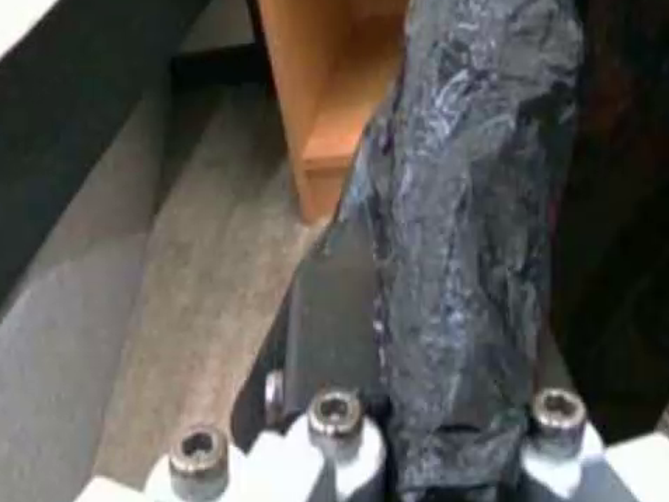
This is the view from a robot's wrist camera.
The additional distance from the camera to the spot at (178,390), beyond the spot at (427,145), is fifty-seven centimetres.
From where the picture was taken, the spot at (21,220) is about fifty centimetres away.
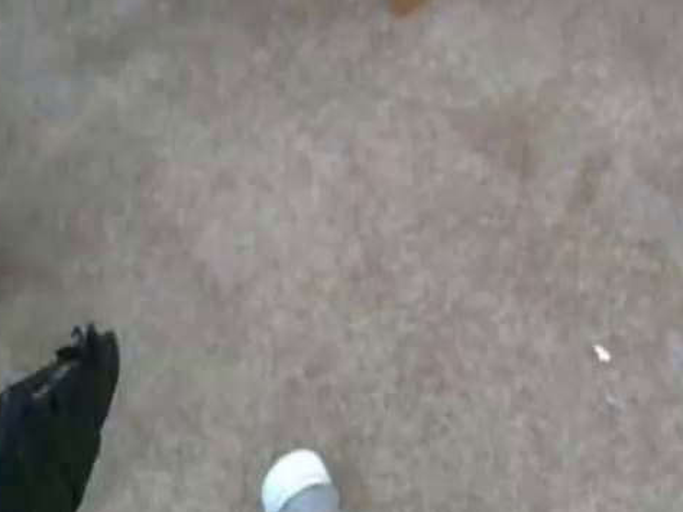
The additional distance from the camera to the spot at (427,194), beyond the spot at (281,412), is ten centimetres.
From where the picture was taken, the spot at (591,155) is about fifty centimetres away.
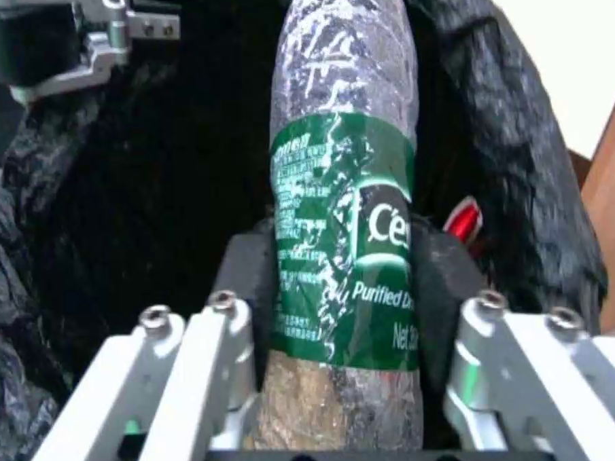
The additional distance from the camera to the spot at (611,313), beyond the spot at (614,135), is nineteen centimetres.
From where the picture was taken, the spot at (605,158) is about thirty-three centimetres away.
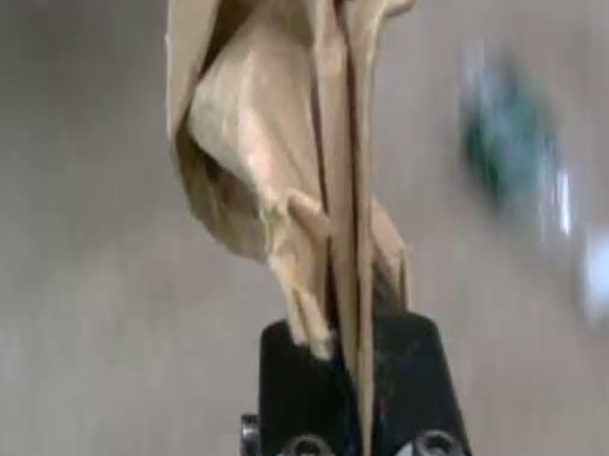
The additional distance from the camera to the spot at (476,246), beyond the spot at (234,366), is eight centimetres.
From where the picture was taken, the spot at (403,203) is about fifty-two centimetres away.
